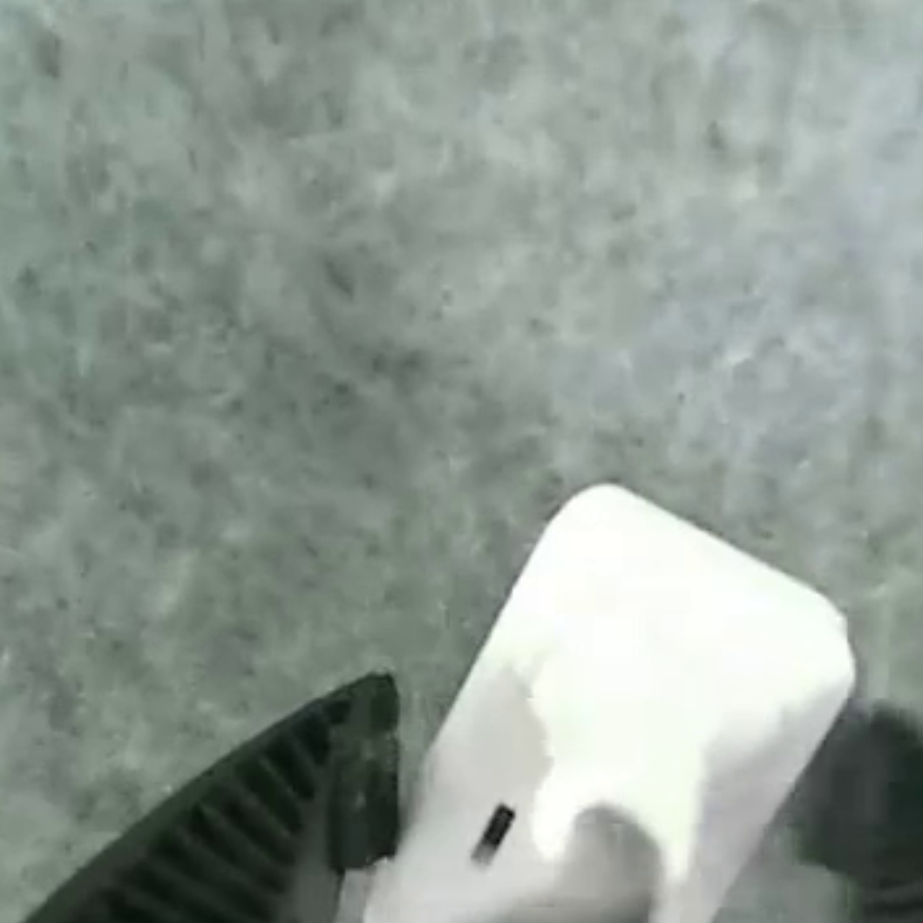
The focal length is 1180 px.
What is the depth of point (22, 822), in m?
0.143
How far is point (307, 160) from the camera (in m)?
0.123
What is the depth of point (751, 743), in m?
0.114
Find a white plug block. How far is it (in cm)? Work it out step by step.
Pixel: (639, 675)
Edges: (457, 698), (750, 853)
Size in pixels = sqrt((750 - 457)^2 + (853 - 698)^2) = 331 px
Real size ≈ 3.3 cm
Distance = focal length * real size / size in pixels = 1180 * 3.3 / 331 = 11.8 cm
